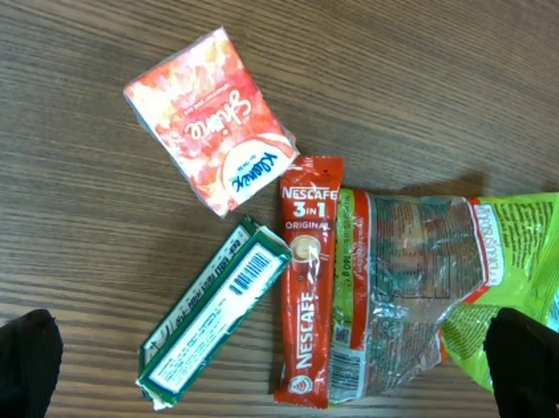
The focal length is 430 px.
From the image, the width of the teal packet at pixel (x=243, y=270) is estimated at 3cm.
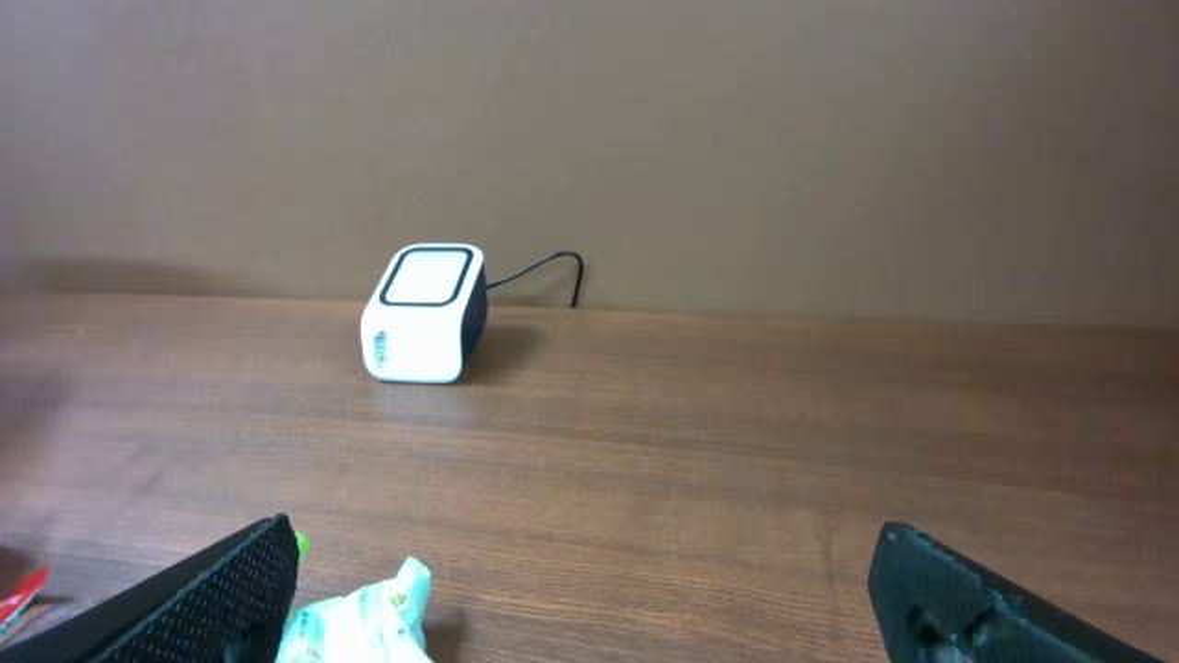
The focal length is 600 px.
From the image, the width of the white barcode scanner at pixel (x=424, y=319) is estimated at 10cm.
